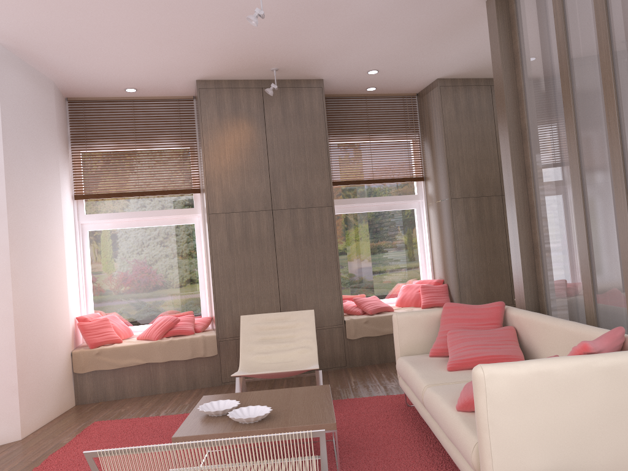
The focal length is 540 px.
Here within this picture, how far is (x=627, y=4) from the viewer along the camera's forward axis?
106 inches

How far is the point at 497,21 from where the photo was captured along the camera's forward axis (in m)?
4.31

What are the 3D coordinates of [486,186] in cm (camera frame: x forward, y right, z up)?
(653, 207, 59)

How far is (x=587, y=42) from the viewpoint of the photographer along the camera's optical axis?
3.17m

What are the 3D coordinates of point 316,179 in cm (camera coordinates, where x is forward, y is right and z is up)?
(605, 3, 62)

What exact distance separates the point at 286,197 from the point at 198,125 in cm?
129

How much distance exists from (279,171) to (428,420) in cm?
345

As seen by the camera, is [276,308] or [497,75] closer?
[497,75]

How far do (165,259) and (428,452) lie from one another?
4.01 meters

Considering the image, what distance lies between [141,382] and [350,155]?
11.6 feet

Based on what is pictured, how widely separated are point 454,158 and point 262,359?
10.9 feet

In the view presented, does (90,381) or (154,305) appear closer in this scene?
(90,381)

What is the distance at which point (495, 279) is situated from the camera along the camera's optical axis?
21.3 ft

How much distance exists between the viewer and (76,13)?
4.13 metres

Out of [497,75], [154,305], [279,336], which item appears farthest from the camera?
[154,305]

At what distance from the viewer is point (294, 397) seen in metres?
3.40

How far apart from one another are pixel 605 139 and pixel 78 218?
521 cm

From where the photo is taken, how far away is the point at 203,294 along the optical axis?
6371 mm

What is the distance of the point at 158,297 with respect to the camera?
20.6ft

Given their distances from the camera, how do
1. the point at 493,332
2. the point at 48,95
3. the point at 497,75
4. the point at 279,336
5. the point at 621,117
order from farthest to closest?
the point at 48,95
the point at 279,336
the point at 497,75
the point at 493,332
the point at 621,117

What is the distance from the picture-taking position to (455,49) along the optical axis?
5558 mm

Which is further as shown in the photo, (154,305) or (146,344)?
(154,305)

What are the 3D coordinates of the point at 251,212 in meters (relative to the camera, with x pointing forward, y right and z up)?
(5.86, -0.67, 0.25)
